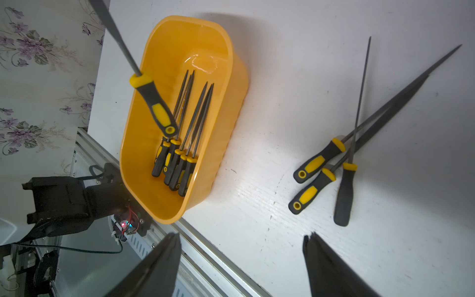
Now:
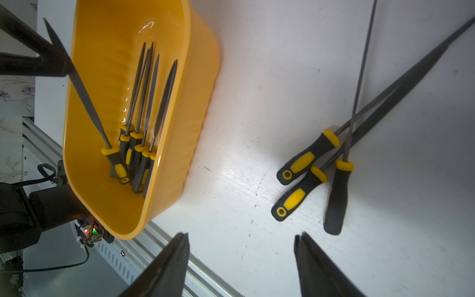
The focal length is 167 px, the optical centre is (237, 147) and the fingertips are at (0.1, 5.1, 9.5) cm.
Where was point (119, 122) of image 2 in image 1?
[161, 131]
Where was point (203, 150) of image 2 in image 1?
[230, 155]
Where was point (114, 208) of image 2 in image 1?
[156, 199]
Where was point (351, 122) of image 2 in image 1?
[354, 132]
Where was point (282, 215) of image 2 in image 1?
[297, 209]
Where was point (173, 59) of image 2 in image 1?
[209, 82]
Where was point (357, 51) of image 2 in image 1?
[358, 78]
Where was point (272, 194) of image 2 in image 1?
[289, 192]
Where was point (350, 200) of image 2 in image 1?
[355, 197]
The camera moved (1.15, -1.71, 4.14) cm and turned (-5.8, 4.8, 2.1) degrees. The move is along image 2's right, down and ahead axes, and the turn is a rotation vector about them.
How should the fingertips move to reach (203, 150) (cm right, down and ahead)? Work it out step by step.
Same point in image 1: (230, 155)
Lens distortion: small
Without the rotation = (230, 155) rotated by (5.8, -4.8, -2.1) degrees = (216, 139)
Disparity in x = 216 - 203 = 13 px
Pixels from centre = 216 - 237 = -21 px
Depth = (focal length * move right - pixels from centre * move ahead) / disparity = (167 * 1.15 - (-21) * 4.14) / 13 = (192.05 - (-86.94)) / 13 = 278.99 / 13 = 21.5 cm
Right of the camera = (x - centre x) * depth / focal length = (203 - 237) * 21.5 / 167 = -4.4 cm
Down from the camera = (y - centre y) * depth / focal length = (150 - 147) * 21.5 / 167 = 0.4 cm
From the fingertips = (right, down, depth) - fingertips = (-4.4, 0.4, 21.5) - (0.1, 5.1, 9.5) = (-4.5, -4.7, 12.0) cm
Between the fingers? no
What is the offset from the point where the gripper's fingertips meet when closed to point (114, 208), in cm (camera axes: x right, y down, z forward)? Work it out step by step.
Same point in image 1: (156, 199)
Lens distortion: small
Without the rotation = (156, 199) rotated by (5.8, -4.8, -2.1) degrees = (142, 186)
Disparity in x = 142 - 114 = 28 px
Pixels from centre = 142 - 237 = -95 px
Depth = (focal length * move right - pixels from centre * move ahead) / disparity = (167 * 1.15 - (-95) * 4.14) / 28 = (192.05 - (-393.3)) / 28 = 585.35 / 28 = 20.9 cm
Right of the camera ~ -15.5 cm
Down from the camera ~ 7.1 cm
From the fingertips = (right, down, depth) - fingertips = (-15.5, 7.1, 20.9) - (0.1, 5.1, 9.5) = (-15.6, 2.0, 11.4) cm
Between the fingers? no
